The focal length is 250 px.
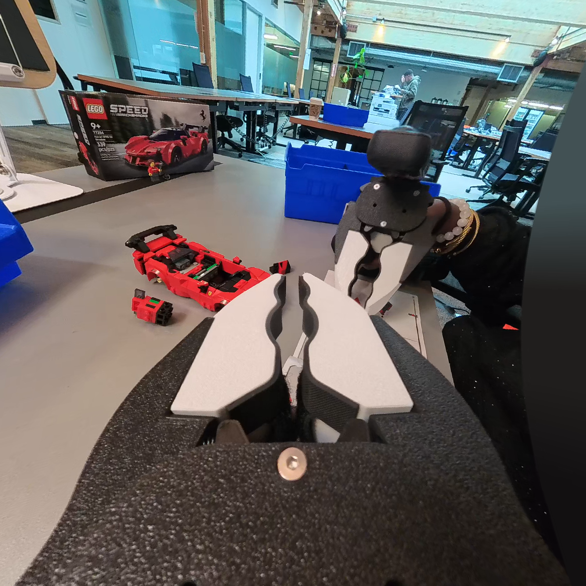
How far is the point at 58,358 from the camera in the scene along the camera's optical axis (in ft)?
0.643

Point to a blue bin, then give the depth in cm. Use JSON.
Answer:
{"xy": [317, 187], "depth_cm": 44.1}

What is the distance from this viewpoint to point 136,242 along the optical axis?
26.4cm

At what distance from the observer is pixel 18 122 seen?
11.069 feet

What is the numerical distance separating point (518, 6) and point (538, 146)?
2762mm

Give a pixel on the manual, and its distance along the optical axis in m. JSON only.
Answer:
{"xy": [409, 317], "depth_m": 0.298}

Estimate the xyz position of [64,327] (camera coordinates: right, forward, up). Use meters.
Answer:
(-0.203, 0.219, -0.031)

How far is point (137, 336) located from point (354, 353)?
21.6 cm

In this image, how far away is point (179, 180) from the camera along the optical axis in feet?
1.873

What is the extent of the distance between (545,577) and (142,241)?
0.325 m

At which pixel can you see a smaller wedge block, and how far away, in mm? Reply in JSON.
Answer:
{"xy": [280, 266], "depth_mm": 326}

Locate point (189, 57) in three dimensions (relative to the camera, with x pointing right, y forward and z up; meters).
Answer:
(-1.926, 4.582, 4.389)

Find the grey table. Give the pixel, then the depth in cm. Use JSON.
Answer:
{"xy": [79, 364], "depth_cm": 19.4}

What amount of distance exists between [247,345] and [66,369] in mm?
197

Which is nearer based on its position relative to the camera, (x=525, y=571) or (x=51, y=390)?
(x=525, y=571)

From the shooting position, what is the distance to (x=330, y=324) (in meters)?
0.091

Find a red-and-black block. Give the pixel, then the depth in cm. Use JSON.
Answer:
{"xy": [152, 307], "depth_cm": 22.5}

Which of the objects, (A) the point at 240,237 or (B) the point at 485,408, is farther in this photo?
(A) the point at 240,237

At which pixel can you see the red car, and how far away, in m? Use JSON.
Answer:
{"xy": [193, 269], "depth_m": 0.289}

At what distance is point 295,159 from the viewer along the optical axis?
0.586 metres

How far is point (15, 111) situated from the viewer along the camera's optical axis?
328.9cm

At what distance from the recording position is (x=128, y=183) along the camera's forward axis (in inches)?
20.12

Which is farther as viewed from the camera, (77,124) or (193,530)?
(77,124)
